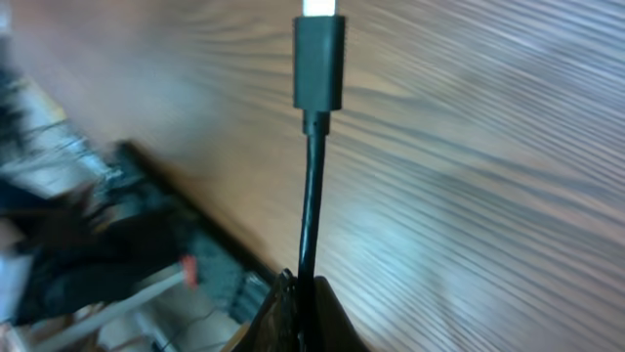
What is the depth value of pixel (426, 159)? 8.3 in
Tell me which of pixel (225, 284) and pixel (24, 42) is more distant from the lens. pixel (24, 42)
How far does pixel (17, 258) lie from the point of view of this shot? 8.0 in
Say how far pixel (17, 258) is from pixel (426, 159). 10.8 in
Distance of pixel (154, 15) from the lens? 12.9 in
